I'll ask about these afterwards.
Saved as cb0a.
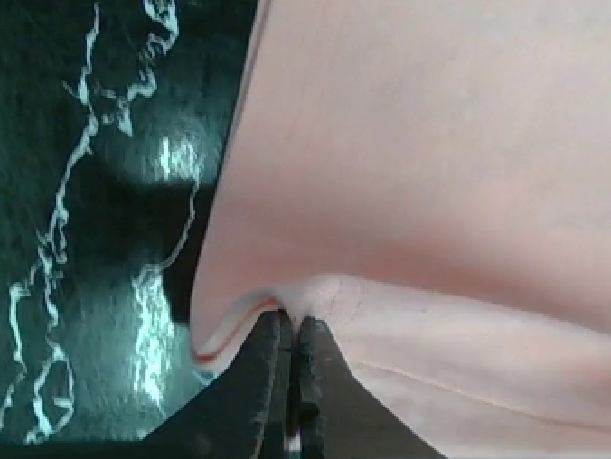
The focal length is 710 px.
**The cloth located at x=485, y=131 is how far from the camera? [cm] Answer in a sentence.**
The camera is 23.5 cm from the cloth located at x=485, y=131.

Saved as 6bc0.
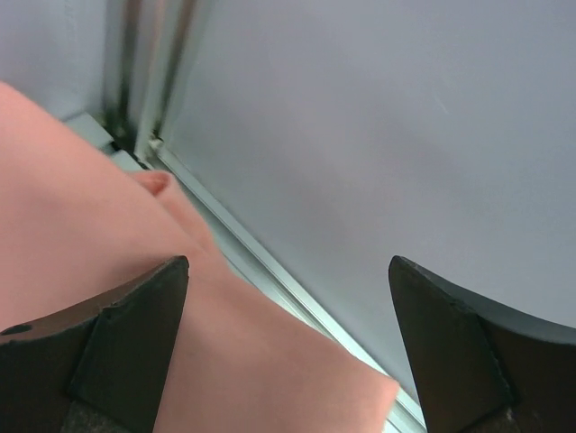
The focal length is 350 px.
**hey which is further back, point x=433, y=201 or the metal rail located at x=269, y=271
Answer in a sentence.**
The metal rail located at x=269, y=271 is the farther one.

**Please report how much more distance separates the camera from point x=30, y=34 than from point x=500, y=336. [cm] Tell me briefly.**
Something like 6.7 cm.

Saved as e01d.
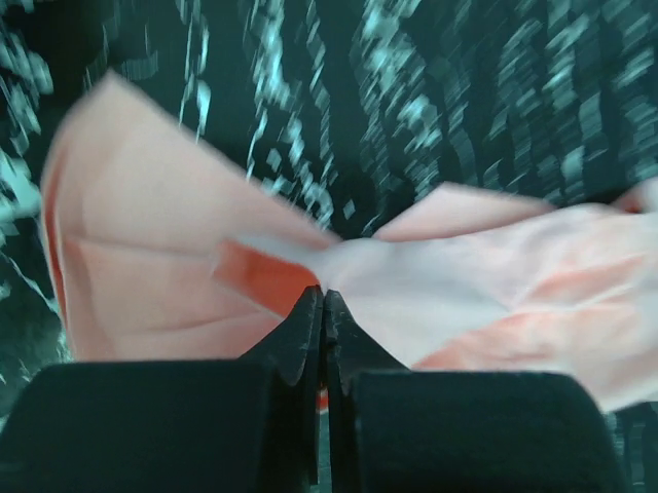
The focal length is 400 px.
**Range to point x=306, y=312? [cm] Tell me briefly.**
11.3 cm or so.

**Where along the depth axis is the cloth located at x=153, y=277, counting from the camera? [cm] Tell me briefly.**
26.3 cm or so.

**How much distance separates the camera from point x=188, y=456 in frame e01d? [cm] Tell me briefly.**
About 2.9 cm from the camera.

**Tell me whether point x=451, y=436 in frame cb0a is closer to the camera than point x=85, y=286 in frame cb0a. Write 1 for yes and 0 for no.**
0

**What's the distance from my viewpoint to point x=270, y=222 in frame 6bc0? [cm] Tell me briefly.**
Around 21.1 cm.

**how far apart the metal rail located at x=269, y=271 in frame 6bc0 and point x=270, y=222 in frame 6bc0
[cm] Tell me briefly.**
Estimated: 4.4 cm.

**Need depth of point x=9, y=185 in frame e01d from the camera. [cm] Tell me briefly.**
24.2 cm.

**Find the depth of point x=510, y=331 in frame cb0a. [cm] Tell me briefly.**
Somewhere near 25.0 cm.

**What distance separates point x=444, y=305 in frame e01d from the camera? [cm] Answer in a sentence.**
I'd say 31.3 cm.

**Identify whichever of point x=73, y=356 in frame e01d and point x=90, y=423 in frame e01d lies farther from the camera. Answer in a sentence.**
Point x=73, y=356 in frame e01d is farther.

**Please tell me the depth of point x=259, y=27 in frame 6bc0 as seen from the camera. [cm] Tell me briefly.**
Close to 13.6 cm.

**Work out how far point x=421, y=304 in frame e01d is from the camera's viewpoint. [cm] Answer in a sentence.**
I'd estimate 30.9 cm.

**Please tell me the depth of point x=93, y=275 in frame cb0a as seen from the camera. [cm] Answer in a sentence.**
Its depth is about 20.1 cm.

